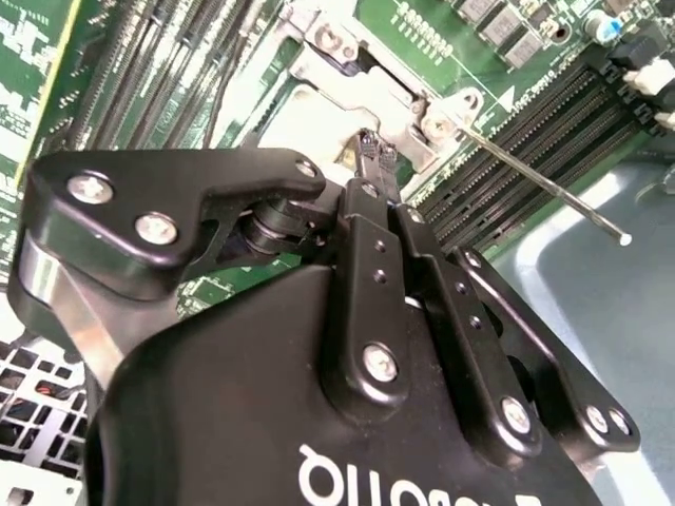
- the depth at the spot at column 445, row 164 (millimeters)?
- around 158 mm
- the depth at the spot at column 523, row 364 (millimeters)?
- around 108 mm
- the depth at the spot at column 523, row 368 (millimeters)?
- around 108 mm
